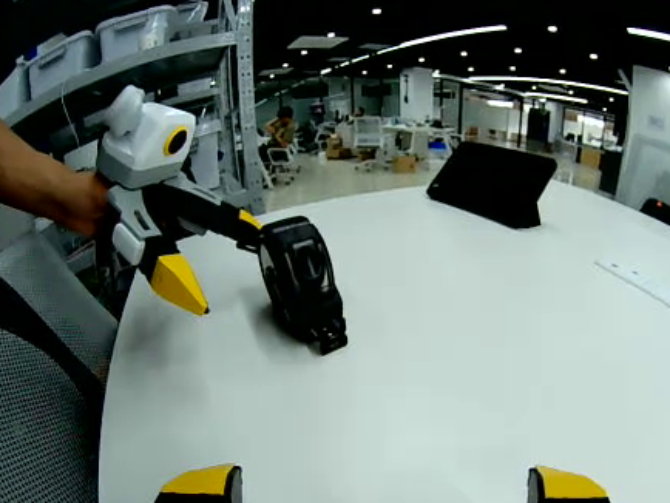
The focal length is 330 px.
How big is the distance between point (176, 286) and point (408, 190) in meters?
0.566

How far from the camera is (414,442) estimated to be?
159 millimetres

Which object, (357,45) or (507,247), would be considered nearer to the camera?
(507,247)

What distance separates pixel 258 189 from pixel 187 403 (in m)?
0.866

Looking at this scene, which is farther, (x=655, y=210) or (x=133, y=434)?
(x=655, y=210)

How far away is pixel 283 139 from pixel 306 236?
3969mm

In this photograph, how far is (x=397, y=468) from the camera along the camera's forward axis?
0.144m

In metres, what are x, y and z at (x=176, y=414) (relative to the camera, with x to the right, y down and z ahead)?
(-0.115, 0.106, 0.188)

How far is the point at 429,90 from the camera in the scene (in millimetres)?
4963

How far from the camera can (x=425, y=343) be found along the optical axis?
0.778 ft

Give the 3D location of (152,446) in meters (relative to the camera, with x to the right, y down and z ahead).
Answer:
(-0.127, 0.118, 0.162)

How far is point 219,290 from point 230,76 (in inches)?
48.44

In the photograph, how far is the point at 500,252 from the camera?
0.382 meters

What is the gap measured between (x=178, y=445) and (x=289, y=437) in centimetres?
7.6

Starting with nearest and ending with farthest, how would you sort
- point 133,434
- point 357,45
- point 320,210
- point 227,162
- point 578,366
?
1. point 133,434
2. point 578,366
3. point 320,210
4. point 227,162
5. point 357,45

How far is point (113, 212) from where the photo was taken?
0.666 feet

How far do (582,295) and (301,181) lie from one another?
369.6 cm

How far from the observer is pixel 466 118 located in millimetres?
4904

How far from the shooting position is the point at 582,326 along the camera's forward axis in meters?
0.233

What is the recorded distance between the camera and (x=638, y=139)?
708 mm

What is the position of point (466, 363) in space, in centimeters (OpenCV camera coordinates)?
(9.4, 8.0, 21.2)

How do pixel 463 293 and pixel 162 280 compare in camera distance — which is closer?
pixel 162 280

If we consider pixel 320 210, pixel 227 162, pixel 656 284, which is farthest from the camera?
pixel 227 162
